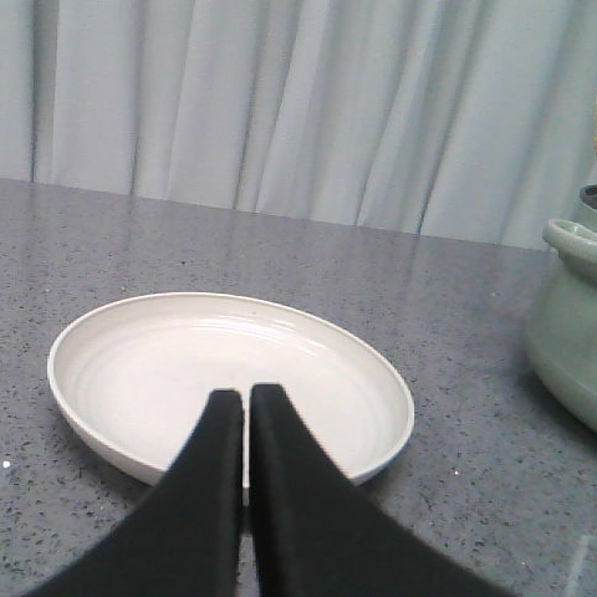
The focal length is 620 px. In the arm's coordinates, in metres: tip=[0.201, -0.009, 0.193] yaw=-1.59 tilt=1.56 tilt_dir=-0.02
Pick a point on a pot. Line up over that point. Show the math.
Pot: at (588, 330)
Spot straight below the gripper: below the picture
Gap right in the picture: about 0.218 m
Gap up in the picture: about 0.220 m
Picture right, in the arm's axes = (cos(yaw), sin(yaw)) = (cos(-1.59), sin(-1.59)) = (-0.019, -1.000)
Picture up, in the arm's axes = (-sin(yaw), cos(yaw)) = (1.000, -0.019)
Move = gap right * picture right + gap up * picture up = 0.218 * (-0.019, -1.000) + 0.220 * (1.000, -0.019) = (0.216, -0.222) m
New position = tip + move = (0.201, -0.009) + (0.216, -0.222) = (0.417, -0.231) m
Length of the move = sqrt(0.216^2 + (-0.222)^2) = 0.310 m
Lined up to begin with (within 0.02 m)? 0.310 >= 0.02, so no
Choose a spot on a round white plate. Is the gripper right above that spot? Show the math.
Round white plate: at (136, 367)
Spot straight below the gripper: below the picture
Gap right in the picture: about -0.039 m
Gap up in the picture: about 0.217 m
Picture right, in the arm's axes = (cos(yaw), sin(yaw)) = (cos(-1.59), sin(-1.59)) = (-0.019, -1.000)
Picture up, in the arm's axes = (-sin(yaw), cos(yaw)) = (1.000, -0.019)
Move = gap right * picture right + gap up * picture up = -0.039 * (-0.019, -1.000) + 0.217 * (1.000, -0.019) = (0.218, 0.035) m
New position = tip + move = (0.201, -0.009) + (0.218, 0.035) = (0.419, 0.026) m
Length of the move = sqrt(0.218^2 + 0.035^2) = 0.221 m
Lined up (within 0.02 m)? 0.221 >= 0.02, so no
